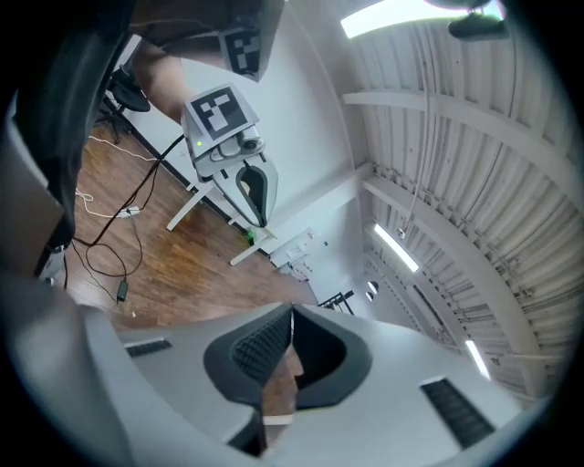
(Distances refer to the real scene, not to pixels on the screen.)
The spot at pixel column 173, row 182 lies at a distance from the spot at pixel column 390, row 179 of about 3.62 m.
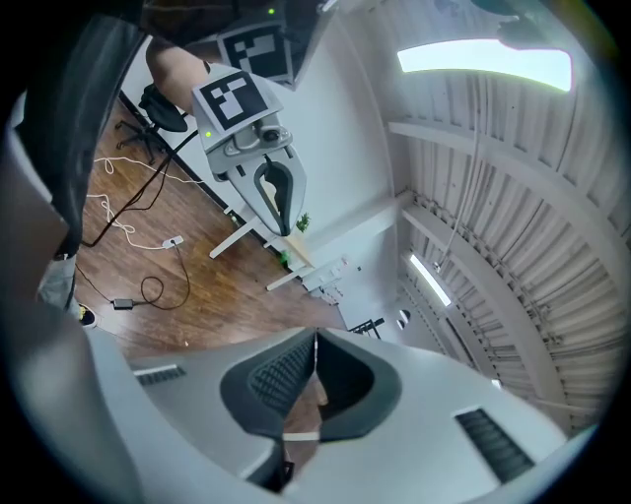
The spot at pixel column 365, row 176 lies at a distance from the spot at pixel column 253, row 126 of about 2.65 m.
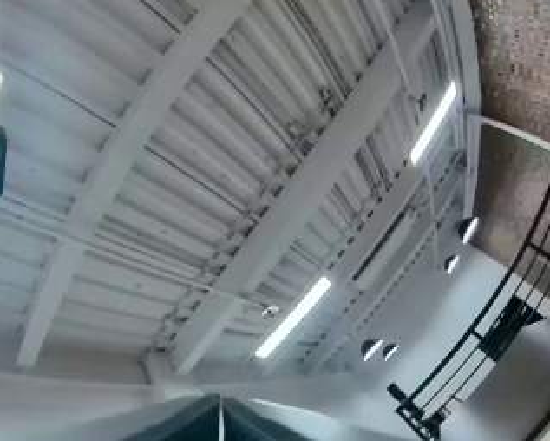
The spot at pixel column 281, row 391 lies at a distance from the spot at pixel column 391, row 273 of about 3.24 m.
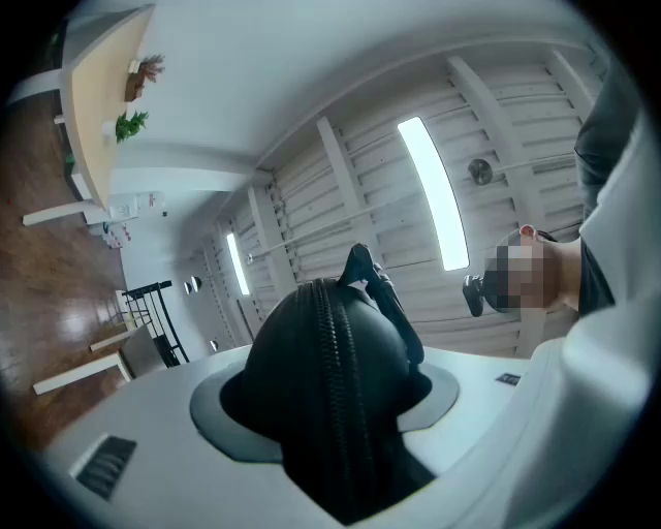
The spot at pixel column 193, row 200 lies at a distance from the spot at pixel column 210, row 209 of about 0.57 m.
